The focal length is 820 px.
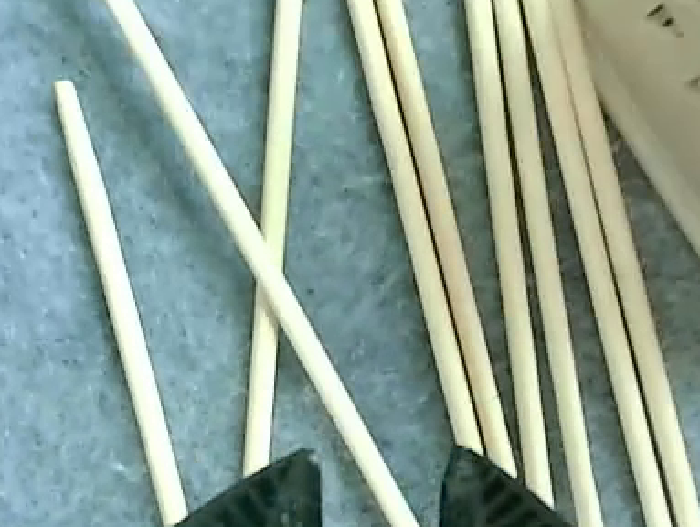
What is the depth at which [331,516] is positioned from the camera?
18.6cm

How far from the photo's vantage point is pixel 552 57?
0.188 meters

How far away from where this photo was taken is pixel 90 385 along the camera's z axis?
0.597 feet

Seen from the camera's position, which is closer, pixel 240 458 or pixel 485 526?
pixel 485 526

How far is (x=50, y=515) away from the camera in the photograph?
0.179 m

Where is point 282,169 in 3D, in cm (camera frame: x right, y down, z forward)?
(-1.5, -2.1, 18.3)

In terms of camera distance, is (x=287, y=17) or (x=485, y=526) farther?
(x=287, y=17)

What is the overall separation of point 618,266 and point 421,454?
63mm

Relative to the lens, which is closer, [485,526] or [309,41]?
[485,526]

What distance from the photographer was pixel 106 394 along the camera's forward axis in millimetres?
182

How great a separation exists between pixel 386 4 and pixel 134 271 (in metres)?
0.082

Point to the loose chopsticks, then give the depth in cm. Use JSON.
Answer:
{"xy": [397, 150], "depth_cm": 18.7}

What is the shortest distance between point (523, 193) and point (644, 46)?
40 millimetres

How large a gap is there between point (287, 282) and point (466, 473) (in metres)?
0.080

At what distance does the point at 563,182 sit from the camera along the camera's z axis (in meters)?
0.191

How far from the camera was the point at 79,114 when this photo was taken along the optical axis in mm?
181

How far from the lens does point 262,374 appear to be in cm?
18.3

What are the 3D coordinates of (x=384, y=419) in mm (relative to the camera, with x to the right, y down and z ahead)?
(8, 36, 188)
